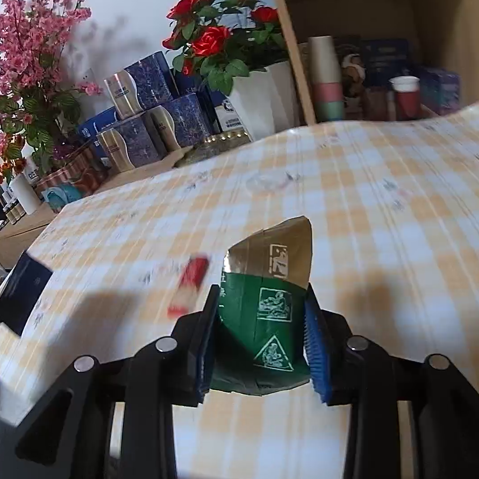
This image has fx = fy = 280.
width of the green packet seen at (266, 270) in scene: 1.2 inches
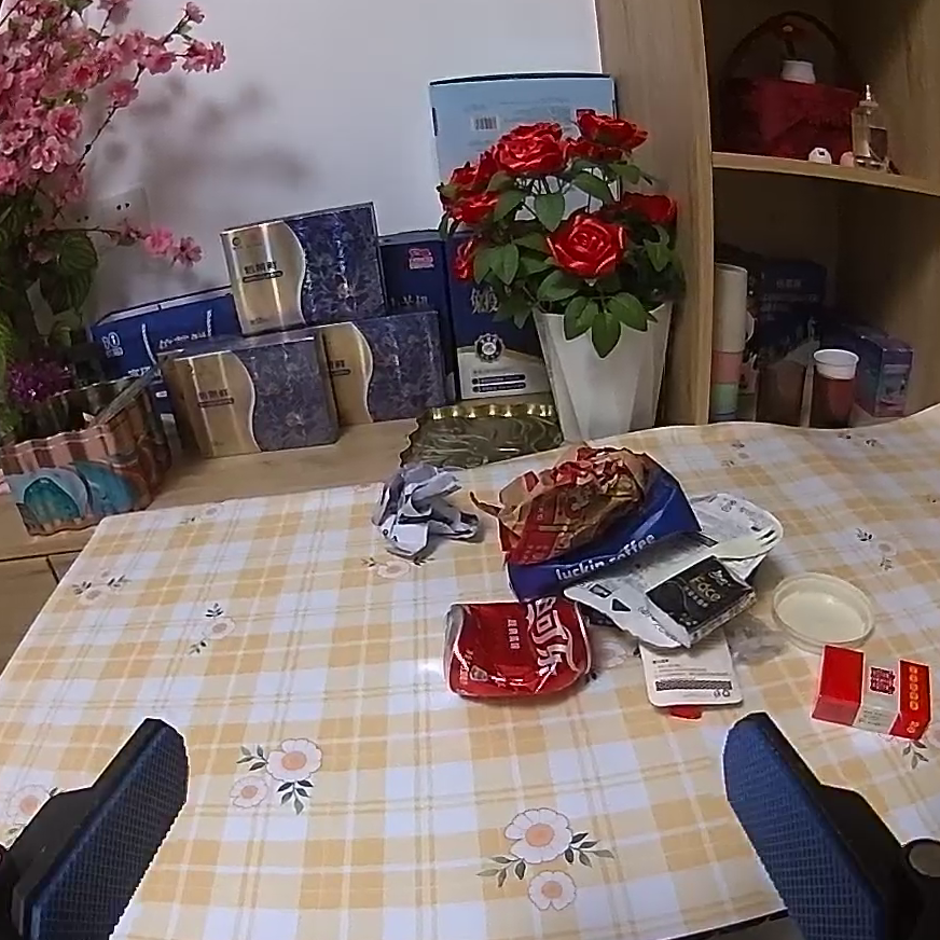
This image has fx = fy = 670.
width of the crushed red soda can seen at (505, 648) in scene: 3.8 inches
